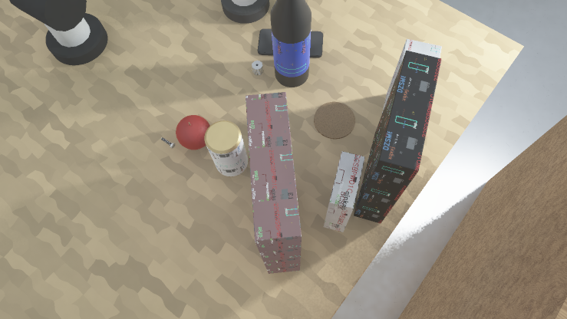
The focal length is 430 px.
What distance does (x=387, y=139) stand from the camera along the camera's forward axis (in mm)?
577

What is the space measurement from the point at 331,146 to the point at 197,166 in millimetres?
276

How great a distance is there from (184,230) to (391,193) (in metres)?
0.400

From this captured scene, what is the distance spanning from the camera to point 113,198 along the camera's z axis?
848mm

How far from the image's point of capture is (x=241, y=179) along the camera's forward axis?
0.856 metres

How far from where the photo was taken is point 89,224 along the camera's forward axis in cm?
82.9

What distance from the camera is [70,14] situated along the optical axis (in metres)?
0.870

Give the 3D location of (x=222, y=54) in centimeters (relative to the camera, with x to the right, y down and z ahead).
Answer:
(-14.0, -23.9, 97.6)

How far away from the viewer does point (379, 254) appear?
4.579 feet

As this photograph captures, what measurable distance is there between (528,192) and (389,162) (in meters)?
0.515

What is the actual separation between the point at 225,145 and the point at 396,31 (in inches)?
20.31

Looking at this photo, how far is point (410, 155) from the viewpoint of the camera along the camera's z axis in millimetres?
567

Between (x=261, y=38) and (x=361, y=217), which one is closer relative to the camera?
(x=361, y=217)

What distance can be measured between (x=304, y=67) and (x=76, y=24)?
484mm

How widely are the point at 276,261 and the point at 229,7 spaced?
0.611 m

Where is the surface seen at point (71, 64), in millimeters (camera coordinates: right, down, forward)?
(-477, -214, 969)

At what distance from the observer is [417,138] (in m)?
0.576

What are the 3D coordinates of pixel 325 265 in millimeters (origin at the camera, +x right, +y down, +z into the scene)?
(78, 196, 785)

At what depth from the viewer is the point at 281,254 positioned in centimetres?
62.5
